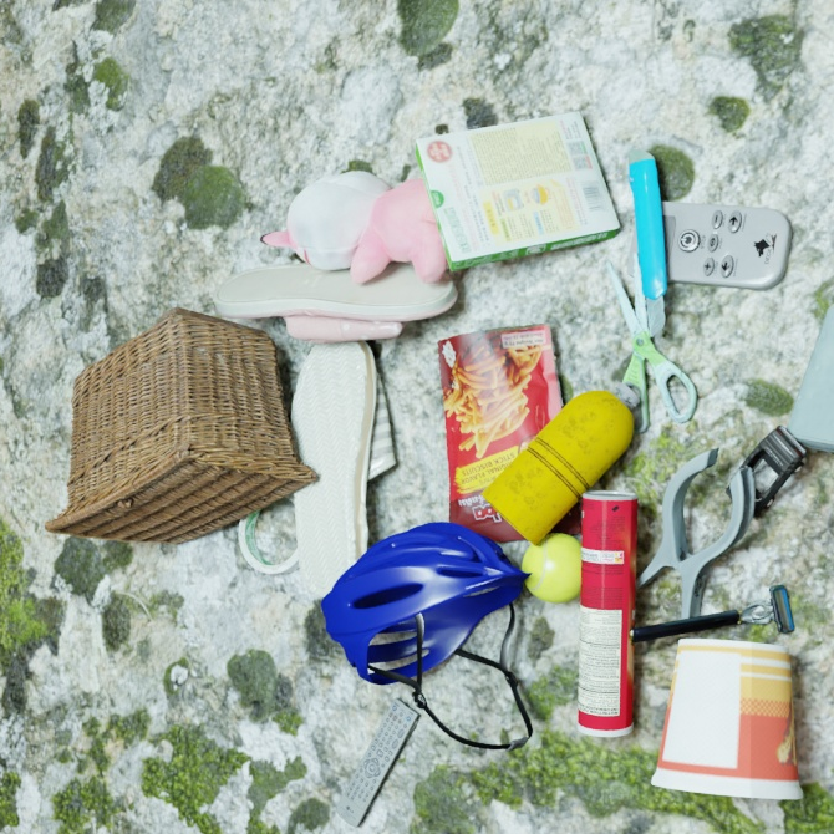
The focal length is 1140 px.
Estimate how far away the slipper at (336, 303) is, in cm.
118.2
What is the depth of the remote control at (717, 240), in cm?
106.1
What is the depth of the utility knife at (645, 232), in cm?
106.8
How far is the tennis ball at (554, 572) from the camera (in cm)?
106.7
